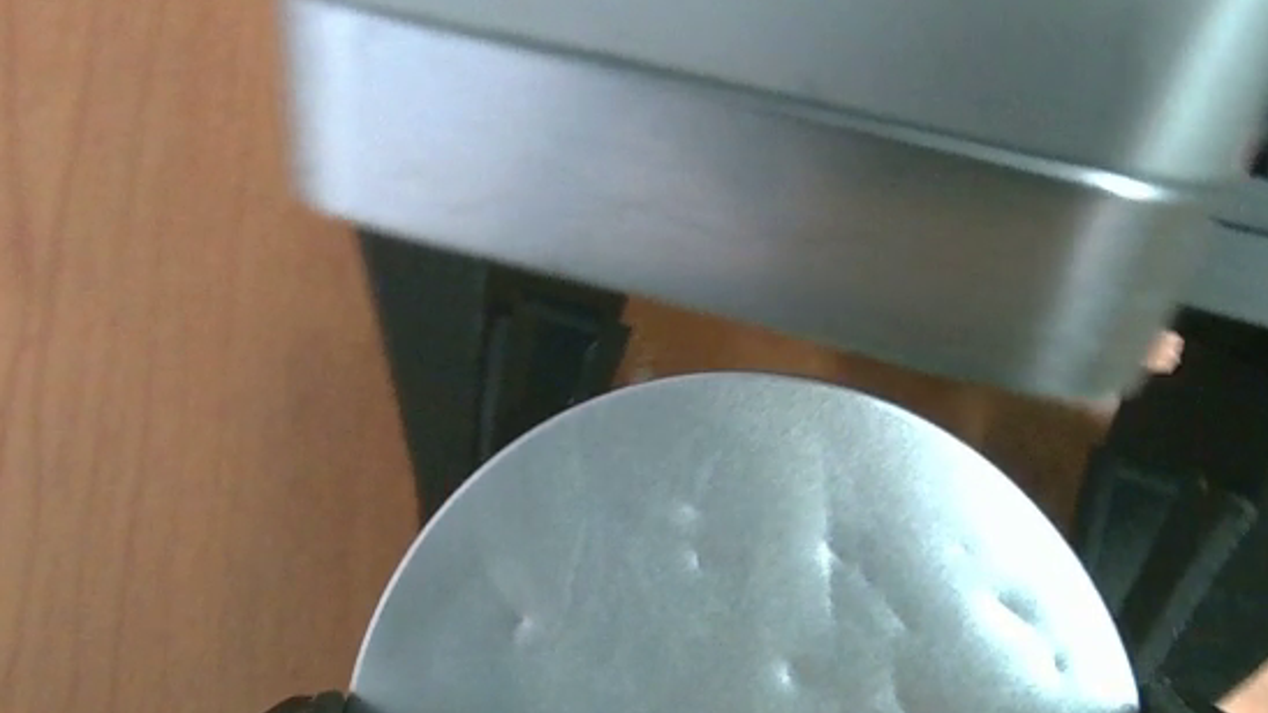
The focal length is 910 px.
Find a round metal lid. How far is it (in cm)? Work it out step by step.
Pixel: (743, 684)
Edges: (355, 677), (1130, 677)
Apparent size = 1130 - 355 = 775 px
True size ≈ 7.9 cm
Distance = focal length × true size / apparent size = 910 × 7.9 / 775 = 9.3 cm
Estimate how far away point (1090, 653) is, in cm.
9.1
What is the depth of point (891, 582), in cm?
9.3
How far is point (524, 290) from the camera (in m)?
0.111
